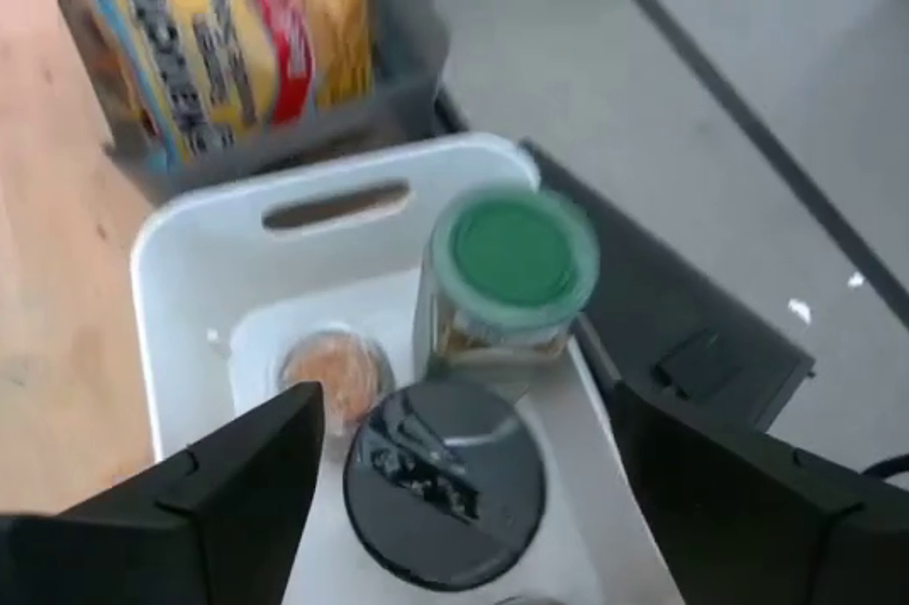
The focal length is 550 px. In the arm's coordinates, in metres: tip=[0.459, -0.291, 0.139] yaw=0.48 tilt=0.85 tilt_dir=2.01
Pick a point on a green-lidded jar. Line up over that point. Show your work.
Green-lidded jar: pixel (509, 270)
Spot straight below the gripper: (425, 504)
Error right in the image ≈ 0.016 m
Error up in the image ≈ 0.041 m
Image right, in the arm's axes = (cos(yaw), sin(yaw)) = (cos(0.48), sin(0.48)) = (0.887, 0.462)
Image up, in the arm's axes = (-sin(yaw), cos(yaw)) = (-0.462, 0.887)
Move = error right · image right + error up · image up = 0.016 · (0.887, 0.462) + 0.041 · (-0.462, 0.887) = (-0.005, 0.044) m
Target = tip + move = (0.459, -0.291) + (-0.005, 0.044) = (0.454, -0.247) m
Length of the move = √((-0.005)² + 0.044²) = 0.044 m
Lined up already (within 0.02 m)? 0.044 ≥ 0.02, so no
